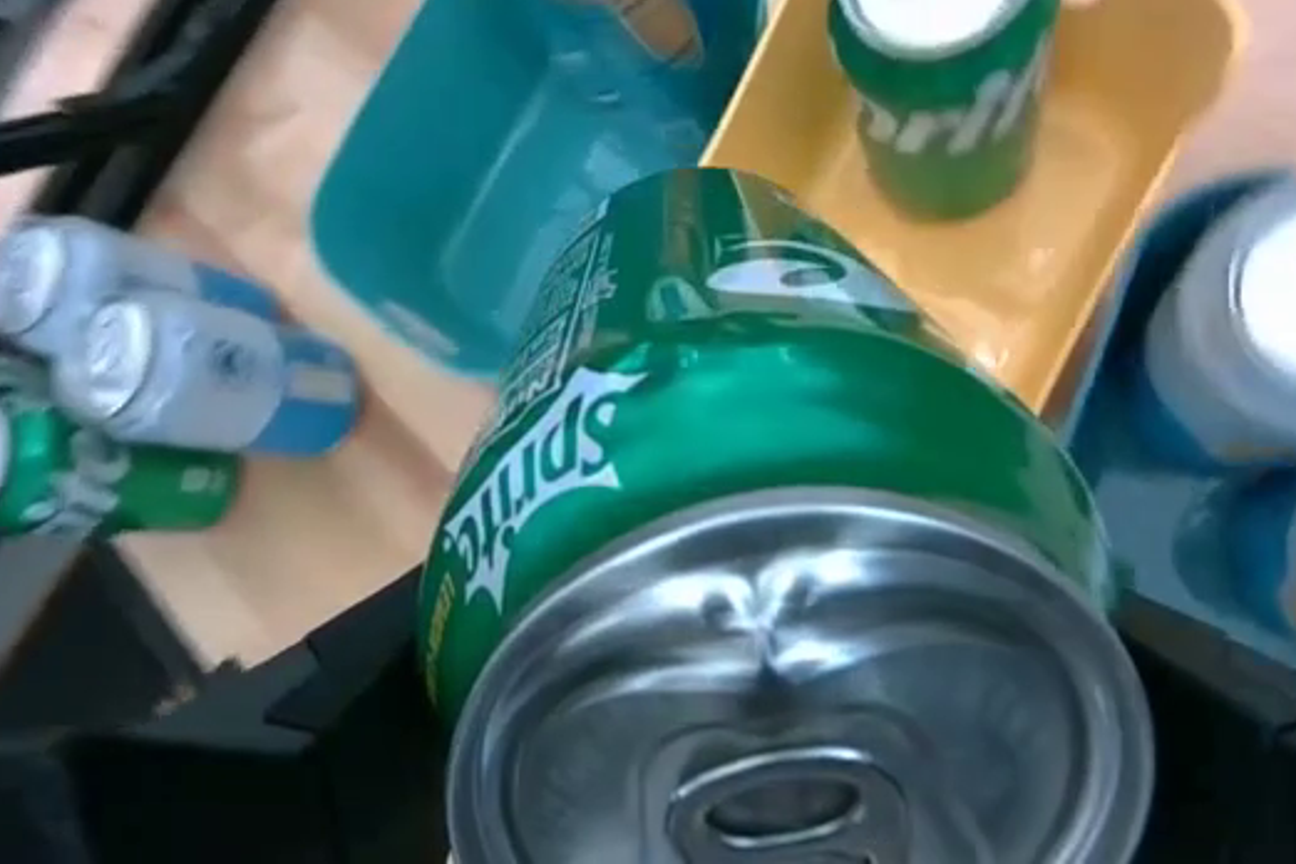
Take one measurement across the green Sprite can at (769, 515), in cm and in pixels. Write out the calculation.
True size ≈ 5.7 cm
Edges: (443, 515), (1093, 515)
Size in the image = 1093 − 443 = 650 px
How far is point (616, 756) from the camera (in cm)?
6.2
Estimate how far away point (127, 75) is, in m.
0.485
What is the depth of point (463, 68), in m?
0.369
